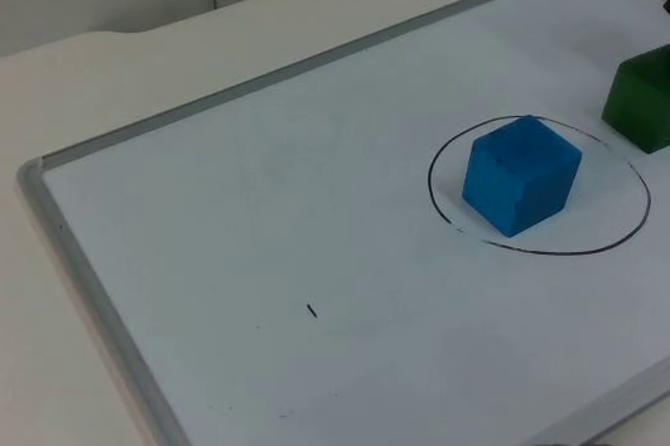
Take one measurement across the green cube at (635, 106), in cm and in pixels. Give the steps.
True size ≈ 6.3 cm
Endpoints: (635, 57), (635, 145)
Size in pixels = 145 − 57 = 88 px
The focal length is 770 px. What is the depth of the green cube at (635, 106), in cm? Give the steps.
Distance = focal length × true size / size in pixels = 770 × 6.3 / 88 = 55.1 cm
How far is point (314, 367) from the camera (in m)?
0.460
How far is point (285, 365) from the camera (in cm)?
46.1
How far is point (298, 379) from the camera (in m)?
0.454
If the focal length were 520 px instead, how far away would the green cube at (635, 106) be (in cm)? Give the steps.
Distance = focal length × true size / size in pixels = 520 × 6.3 / 88 = 37.2 cm
